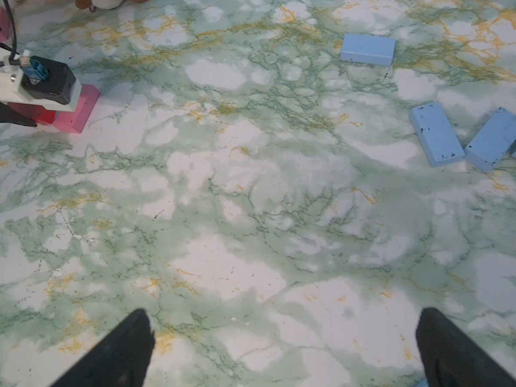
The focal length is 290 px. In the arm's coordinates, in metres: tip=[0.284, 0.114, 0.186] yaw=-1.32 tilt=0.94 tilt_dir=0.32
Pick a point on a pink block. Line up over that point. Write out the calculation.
Pink block: at (69, 123)
Where the gripper would land: (297, 322)
Offset right in the picture ≈ -0.268 m
Offset up in the picture ≈ 0.195 m
Picture right, in the arm's axes = (cos(yaw), sin(yaw)) = (cos(-1.32), sin(-1.32)) = (0.248, -0.969)
Picture up, in the arm's axes = (-sin(yaw), cos(yaw)) = (0.969, 0.248)
Move = offset right × picture right + offset up × picture up = -0.268 × (0.248, -0.969) + 0.195 × (0.969, 0.248) = (0.122, 0.308) m
Target = tip + move = (0.284, 0.114) + (0.122, 0.308) = (0.406, 0.422) m
Distance to move = √(0.122² + 0.308²) = 0.331 m
Lined up already (within 0.02 m)? 0.331 ≥ 0.02, so no
